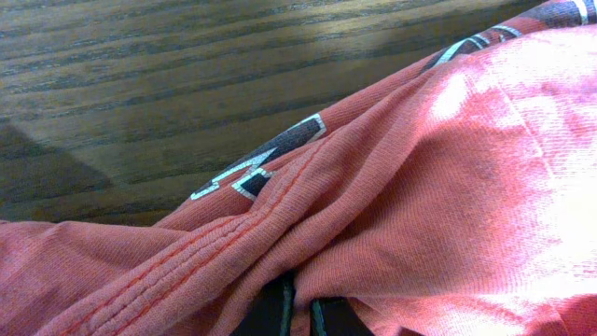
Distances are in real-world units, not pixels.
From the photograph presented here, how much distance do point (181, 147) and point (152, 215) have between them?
0.077 ft

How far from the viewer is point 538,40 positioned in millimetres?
77

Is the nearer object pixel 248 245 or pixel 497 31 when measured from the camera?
pixel 248 245

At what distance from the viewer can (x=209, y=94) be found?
0.10 meters

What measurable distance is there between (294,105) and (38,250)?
8.3 cm

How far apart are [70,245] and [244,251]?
0.05 metres

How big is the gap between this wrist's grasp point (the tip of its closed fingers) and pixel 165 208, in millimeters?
47

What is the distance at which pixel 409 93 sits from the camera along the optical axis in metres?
0.08

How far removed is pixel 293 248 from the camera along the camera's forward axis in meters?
0.07

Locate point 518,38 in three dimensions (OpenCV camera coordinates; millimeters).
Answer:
(57, -34, 79)

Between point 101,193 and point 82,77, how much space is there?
3.6 centimetres

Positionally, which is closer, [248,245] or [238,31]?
[248,245]

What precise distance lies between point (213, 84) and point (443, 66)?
68 mm

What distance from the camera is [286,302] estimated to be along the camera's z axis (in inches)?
2.67

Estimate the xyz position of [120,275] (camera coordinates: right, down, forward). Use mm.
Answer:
(-47, 28, 79)

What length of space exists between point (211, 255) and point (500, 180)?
0.229ft

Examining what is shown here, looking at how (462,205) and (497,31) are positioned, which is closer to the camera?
(462,205)

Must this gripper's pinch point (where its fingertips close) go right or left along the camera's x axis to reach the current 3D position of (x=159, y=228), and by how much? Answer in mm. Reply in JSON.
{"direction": "left", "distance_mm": 38}

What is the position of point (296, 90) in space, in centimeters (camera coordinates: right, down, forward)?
(-0.2, -2.6, 10.0)

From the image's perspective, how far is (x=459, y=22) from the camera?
0.10 metres

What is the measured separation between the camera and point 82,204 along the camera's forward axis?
0.307 feet

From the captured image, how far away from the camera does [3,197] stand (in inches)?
3.57

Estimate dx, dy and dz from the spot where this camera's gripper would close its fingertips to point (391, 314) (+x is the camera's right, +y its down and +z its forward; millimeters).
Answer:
(24, 3, -19)

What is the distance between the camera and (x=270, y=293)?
0.07 metres
